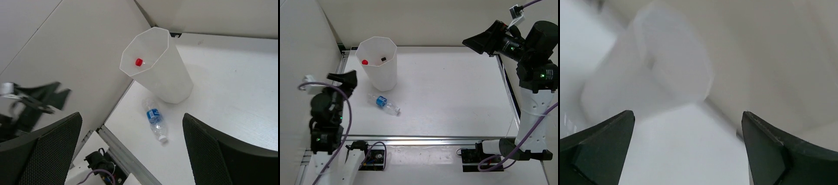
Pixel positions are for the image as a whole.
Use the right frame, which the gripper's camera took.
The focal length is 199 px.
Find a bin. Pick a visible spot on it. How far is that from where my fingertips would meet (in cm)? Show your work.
Where the fingertips would meet: pixel (686, 114), depth ≈ 14.9 cm
Bin: pixel (632, 85), depth ≈ 35.6 cm
Forward = object depth - fingertip depth = 35.6 - 14.9 = 20.7 cm
Right of the fingertips ≈ -10.5 cm
Down from the fingertips ≈ -2.9 cm
Straight-line distance = √(forward² + right² + down²) = √(20.7² + (-10.5)² + (-2.9)²) = 23.4 cm
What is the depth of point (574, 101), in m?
0.492
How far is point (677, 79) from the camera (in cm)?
51.7
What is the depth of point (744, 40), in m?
0.705
